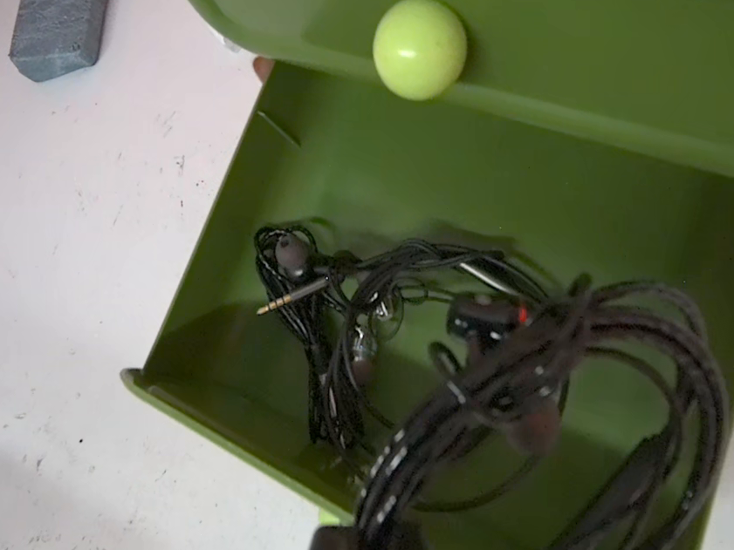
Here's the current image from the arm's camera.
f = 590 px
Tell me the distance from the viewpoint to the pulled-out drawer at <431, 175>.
~256 millimetres
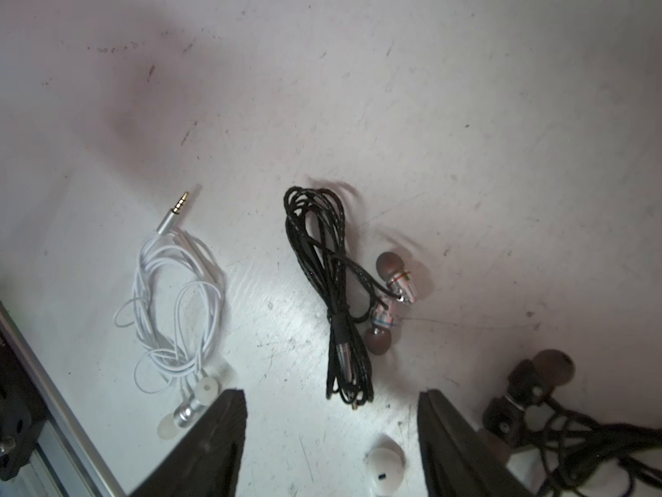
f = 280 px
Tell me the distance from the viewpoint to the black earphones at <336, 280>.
~129 millimetres
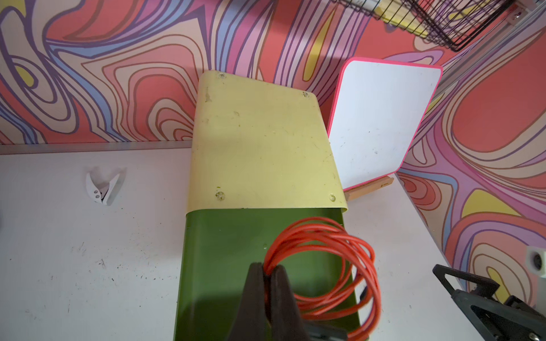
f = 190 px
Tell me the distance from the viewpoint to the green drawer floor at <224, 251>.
~234 millimetres
